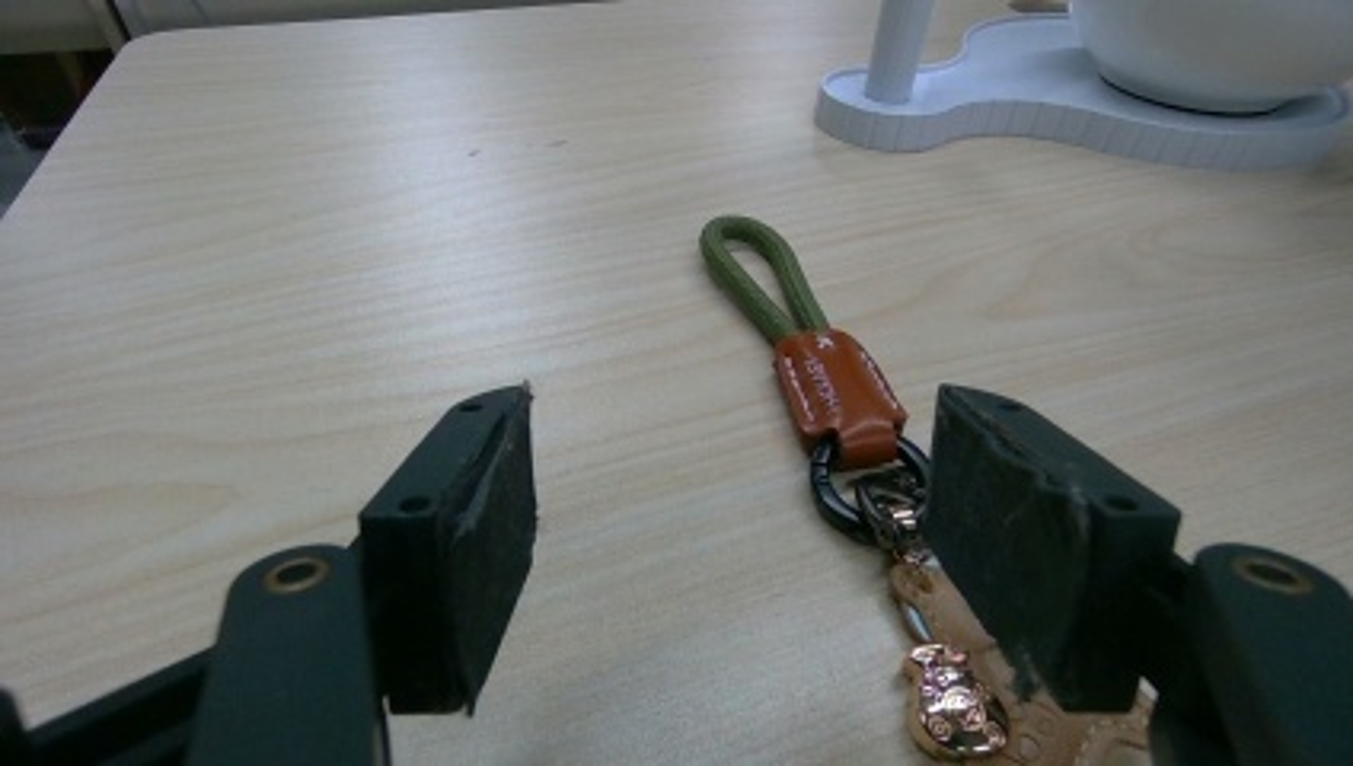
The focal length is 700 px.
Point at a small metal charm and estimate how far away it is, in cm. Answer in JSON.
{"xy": [955, 713], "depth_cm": 11.3}
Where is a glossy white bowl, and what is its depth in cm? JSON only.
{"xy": [1226, 55], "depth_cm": 26.7}
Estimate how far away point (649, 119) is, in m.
0.301
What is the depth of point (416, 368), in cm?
17.8
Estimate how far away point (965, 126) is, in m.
0.297
